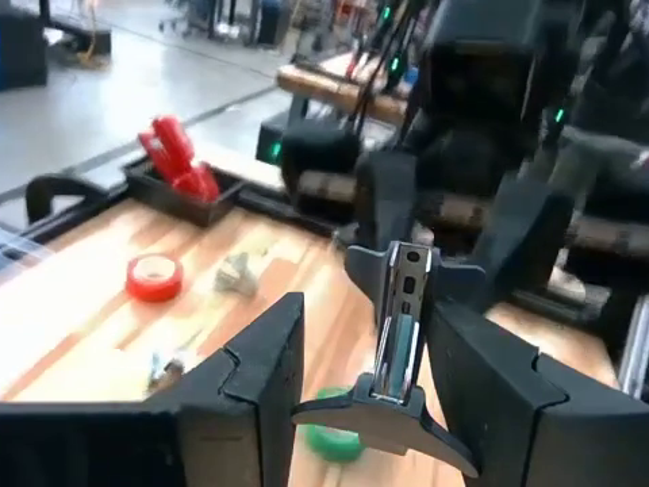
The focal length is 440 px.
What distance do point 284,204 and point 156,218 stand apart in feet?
0.675

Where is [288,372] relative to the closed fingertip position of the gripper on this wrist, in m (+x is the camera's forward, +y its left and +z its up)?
(-0.032, 0.018, -0.003)

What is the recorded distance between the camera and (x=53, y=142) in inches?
108.86

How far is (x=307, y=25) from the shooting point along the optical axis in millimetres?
5582

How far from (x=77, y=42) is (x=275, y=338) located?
501.5 centimetres

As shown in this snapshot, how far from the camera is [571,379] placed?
6.5cm

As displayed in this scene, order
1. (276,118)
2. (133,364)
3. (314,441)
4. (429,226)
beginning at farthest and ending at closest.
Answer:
(276,118) > (133,364) > (314,441) > (429,226)

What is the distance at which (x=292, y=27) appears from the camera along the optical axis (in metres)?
5.675

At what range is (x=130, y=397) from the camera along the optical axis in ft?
1.301

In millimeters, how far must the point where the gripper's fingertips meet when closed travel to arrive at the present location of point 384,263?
16

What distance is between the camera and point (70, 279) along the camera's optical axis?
505 mm

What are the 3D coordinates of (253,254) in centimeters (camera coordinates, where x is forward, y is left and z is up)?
(62.7, 10.1, -1.6)

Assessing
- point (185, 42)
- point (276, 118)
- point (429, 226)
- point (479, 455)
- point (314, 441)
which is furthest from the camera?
point (185, 42)

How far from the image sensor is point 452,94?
0.683 ft

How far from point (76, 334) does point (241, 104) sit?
3989mm

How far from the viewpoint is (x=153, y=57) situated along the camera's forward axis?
15.637 feet

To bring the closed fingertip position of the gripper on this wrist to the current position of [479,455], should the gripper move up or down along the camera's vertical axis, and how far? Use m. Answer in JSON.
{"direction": "down", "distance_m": 0.018}

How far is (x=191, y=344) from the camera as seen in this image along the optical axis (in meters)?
0.465

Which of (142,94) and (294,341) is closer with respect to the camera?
(294,341)

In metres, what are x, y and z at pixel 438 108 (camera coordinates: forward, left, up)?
(0.217, -0.057, 0.067)

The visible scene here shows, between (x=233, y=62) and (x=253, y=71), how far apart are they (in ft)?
1.137

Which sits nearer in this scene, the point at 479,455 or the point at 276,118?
the point at 479,455

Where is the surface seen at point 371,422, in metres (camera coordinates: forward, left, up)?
(0.089, -0.010, -0.037)

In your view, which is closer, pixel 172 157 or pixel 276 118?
pixel 172 157

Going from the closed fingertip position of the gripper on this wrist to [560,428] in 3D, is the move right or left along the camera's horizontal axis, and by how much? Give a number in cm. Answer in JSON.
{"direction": "right", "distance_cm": 1.9}

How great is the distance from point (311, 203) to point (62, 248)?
431mm

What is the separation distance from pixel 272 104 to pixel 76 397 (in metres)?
4.255
